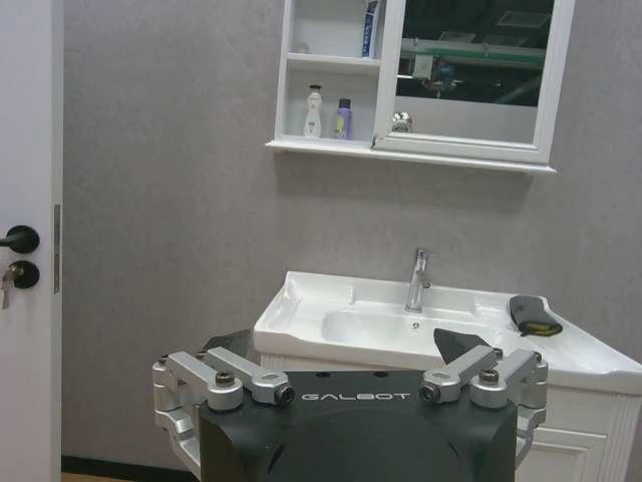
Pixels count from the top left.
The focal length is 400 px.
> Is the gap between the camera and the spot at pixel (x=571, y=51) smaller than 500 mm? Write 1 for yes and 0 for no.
0
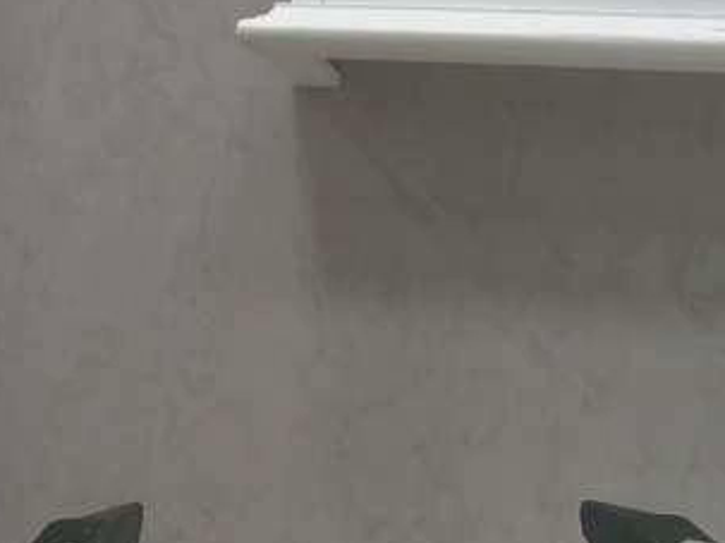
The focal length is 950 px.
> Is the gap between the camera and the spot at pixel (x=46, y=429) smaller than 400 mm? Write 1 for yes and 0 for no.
0
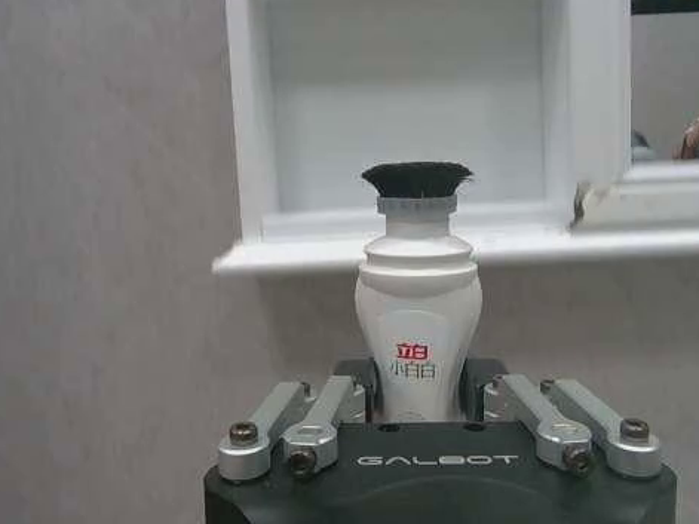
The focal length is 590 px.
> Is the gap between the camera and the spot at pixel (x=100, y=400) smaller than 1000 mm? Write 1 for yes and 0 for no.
1
